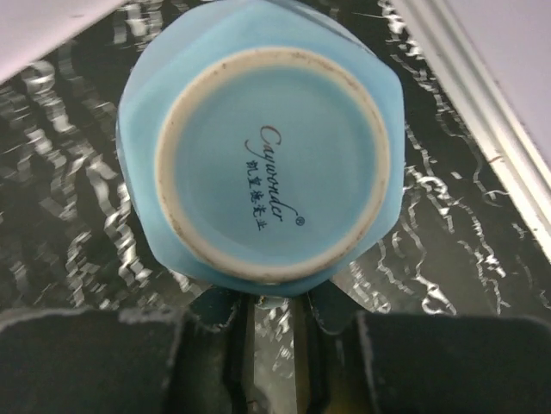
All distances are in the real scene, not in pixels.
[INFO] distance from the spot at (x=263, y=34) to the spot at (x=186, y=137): 1.1 inches
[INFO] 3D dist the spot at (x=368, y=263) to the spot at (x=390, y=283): 1.2 inches
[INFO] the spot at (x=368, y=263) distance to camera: 14.1 inches
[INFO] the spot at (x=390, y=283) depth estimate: 14.0 inches
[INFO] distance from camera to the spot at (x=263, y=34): 2.9 inches
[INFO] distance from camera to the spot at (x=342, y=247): 3.4 inches
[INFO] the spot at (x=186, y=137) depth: 3.0 inches
